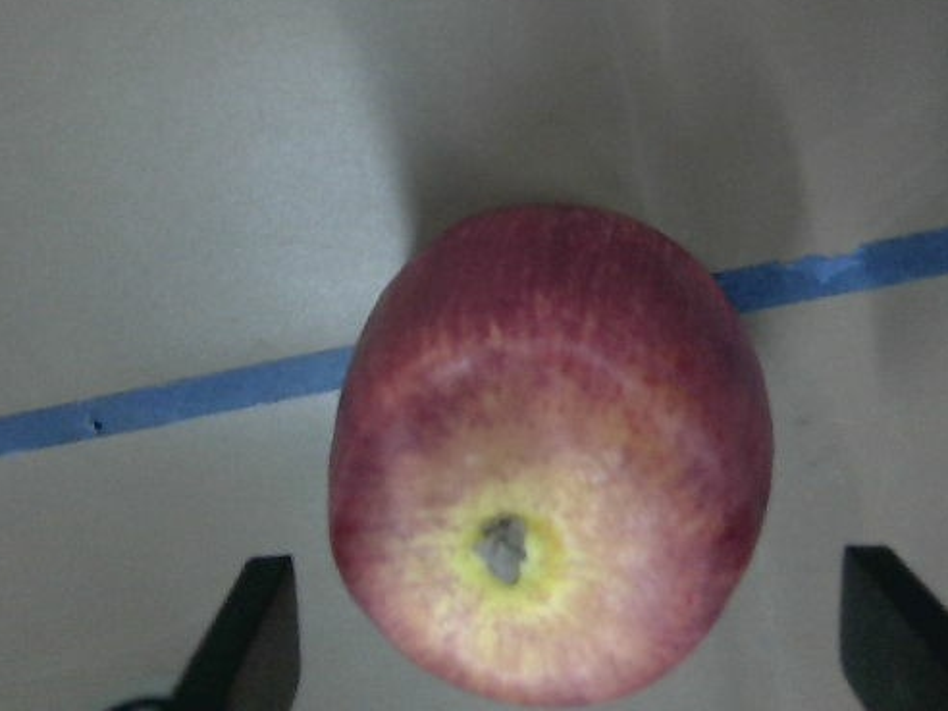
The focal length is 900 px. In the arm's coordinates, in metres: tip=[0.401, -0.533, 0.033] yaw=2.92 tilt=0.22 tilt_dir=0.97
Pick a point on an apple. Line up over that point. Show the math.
Apple: at (552, 449)
Going straight down, the gripper lands at: (563, 573)
Offset right in the image ≈ -0.001 m
Offset up in the image ≈ 0.041 m
Image right, in the arm's axes = (cos(yaw), sin(yaw)) = (cos(2.92), sin(2.92)) = (-0.976, 0.220)
Image up, in the arm's axes = (-sin(yaw), cos(yaw)) = (-0.220, -0.976)
Move = offset right × image right + offset up × image up = -0.001 × (-0.976, 0.220) + 0.041 × (-0.220, -0.976) = (-0.008, -0.040) m
Goal = tip + move = (0.401, -0.533) + (-0.008, -0.040) = (0.393, -0.573) m
Length of the move = √((-0.008)² + (-0.040)²) = 0.041 m
Already lined up (within 0.02 m)? 0.041 ≥ 0.02, so no
